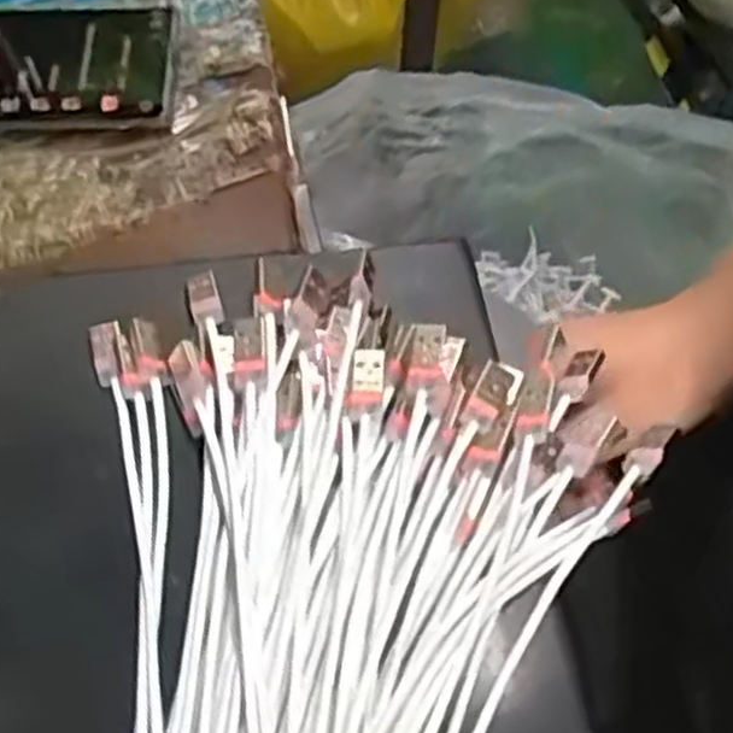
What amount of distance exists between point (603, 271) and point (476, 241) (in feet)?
0.489

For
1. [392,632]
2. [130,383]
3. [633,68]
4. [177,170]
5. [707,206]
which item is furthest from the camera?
[633,68]

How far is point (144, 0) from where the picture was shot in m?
0.469

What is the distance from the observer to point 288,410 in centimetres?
33.4

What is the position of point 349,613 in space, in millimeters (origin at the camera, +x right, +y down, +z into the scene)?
(-6, 82, 305)

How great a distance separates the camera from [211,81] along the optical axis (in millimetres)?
442

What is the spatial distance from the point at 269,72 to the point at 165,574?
248 millimetres

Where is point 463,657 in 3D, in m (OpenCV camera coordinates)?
(0.032, 0.096, 0.305)

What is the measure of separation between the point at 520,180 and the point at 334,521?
63.3cm

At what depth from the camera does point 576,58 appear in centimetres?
179.6

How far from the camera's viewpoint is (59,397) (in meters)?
0.357

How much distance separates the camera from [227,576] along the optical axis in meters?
0.306

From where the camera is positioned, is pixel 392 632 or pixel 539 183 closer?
pixel 392 632

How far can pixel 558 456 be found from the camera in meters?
0.342

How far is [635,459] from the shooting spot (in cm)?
35.6

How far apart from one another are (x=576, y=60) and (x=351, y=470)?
64.48 inches

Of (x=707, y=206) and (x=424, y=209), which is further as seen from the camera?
(x=424, y=209)

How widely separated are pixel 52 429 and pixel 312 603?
4.88 inches

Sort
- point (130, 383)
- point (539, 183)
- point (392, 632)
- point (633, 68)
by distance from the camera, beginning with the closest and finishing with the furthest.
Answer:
1. point (392, 632)
2. point (130, 383)
3. point (539, 183)
4. point (633, 68)

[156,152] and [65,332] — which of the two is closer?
[65,332]

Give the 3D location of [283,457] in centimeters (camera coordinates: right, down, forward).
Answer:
(-2.9, 3.3, 32.9)

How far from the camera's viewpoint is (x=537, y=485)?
33.6 cm

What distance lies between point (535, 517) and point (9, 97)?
11.41 inches
